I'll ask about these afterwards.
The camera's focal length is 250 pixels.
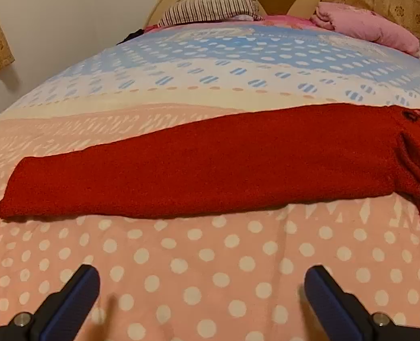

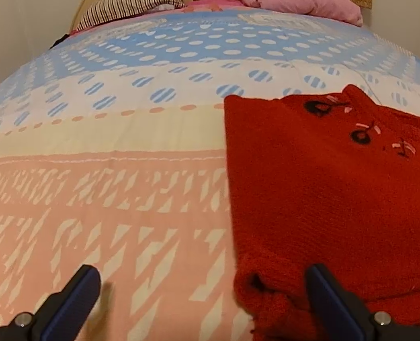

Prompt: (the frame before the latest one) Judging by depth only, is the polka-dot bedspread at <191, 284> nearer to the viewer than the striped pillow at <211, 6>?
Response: yes

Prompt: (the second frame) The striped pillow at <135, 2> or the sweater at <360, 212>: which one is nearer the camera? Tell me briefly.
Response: That would be the sweater.

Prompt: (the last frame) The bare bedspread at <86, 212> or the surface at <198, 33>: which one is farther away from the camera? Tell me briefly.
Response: The surface at <198, 33> lies farther out.

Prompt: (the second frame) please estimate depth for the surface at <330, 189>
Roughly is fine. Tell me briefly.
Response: Roughly 12cm.

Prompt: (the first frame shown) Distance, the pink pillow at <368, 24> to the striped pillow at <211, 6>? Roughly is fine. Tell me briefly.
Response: They're about 86cm apart.

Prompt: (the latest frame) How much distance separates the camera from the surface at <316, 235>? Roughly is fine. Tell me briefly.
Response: Maybe 11cm.

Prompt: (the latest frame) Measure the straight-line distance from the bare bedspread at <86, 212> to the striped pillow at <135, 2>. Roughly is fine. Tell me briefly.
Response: approx 136cm

